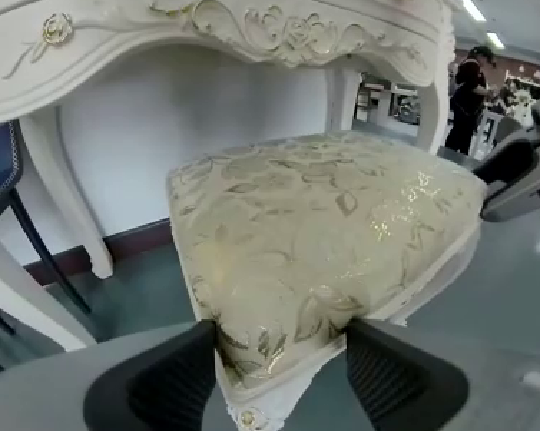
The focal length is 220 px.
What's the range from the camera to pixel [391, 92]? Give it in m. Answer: about 3.356 m
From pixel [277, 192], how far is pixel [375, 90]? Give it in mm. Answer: about 4419 mm
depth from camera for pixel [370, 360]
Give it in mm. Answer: about 67 mm
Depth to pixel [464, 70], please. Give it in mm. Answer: about 1647 mm
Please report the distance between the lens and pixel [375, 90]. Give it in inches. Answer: about 133.1 in
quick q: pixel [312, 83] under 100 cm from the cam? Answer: yes
